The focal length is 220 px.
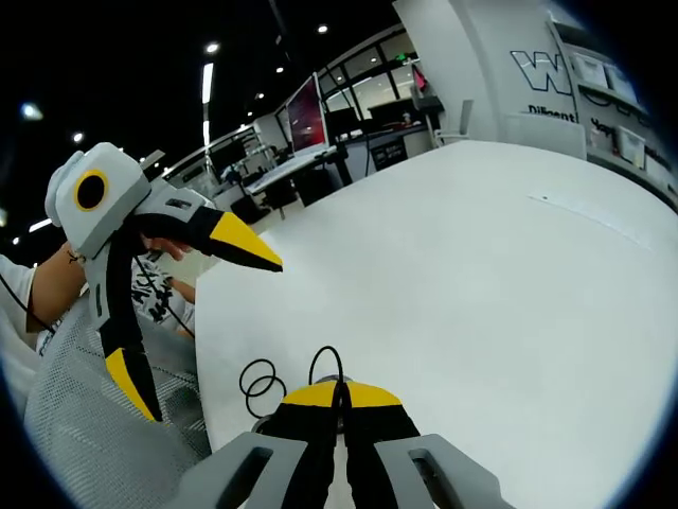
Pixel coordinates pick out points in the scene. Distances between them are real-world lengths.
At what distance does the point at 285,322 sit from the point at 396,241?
0.18 m

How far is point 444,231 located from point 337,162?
0.51 meters

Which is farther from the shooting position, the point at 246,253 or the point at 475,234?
the point at 475,234

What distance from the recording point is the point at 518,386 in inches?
4.22

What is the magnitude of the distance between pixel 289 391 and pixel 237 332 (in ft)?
0.40

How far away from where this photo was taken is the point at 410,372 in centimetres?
15.4

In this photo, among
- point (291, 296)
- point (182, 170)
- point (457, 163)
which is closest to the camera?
point (291, 296)

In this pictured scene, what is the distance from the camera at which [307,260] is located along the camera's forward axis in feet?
1.10

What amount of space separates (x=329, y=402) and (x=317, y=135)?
63.8 centimetres

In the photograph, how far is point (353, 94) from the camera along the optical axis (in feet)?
8.86

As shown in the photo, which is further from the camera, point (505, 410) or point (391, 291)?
point (391, 291)

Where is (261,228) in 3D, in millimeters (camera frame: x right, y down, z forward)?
(-1037, -536, 2716)

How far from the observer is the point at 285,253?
0.38 metres

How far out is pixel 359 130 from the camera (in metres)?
2.12

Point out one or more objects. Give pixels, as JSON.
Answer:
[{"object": "black rubber ring", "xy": [326, 363]}]

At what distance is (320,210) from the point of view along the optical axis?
500 mm

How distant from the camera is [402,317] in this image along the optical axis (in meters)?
0.20

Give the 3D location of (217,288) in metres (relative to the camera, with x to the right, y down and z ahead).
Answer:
(-0.228, 0.034, 0.367)
